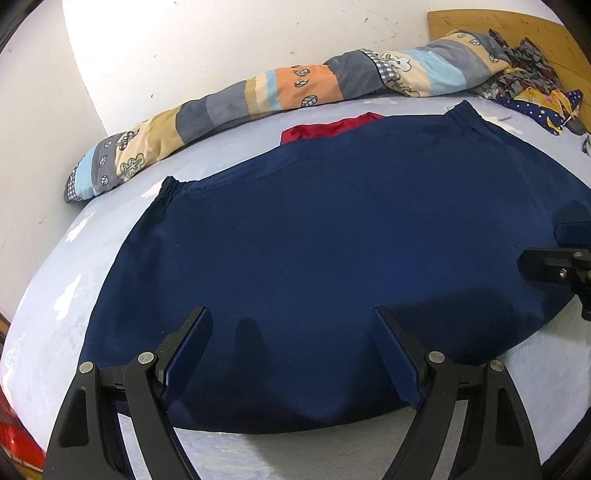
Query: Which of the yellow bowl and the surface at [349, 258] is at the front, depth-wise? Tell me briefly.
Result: I don't see any yellow bowl in this image.
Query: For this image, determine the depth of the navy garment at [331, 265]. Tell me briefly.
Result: That's 0.146 meters.
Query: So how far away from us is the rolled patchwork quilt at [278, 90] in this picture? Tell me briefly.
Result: The rolled patchwork quilt at [278, 90] sits about 0.549 meters away.
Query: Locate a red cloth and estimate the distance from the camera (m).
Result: [328, 129], 0.330 meters
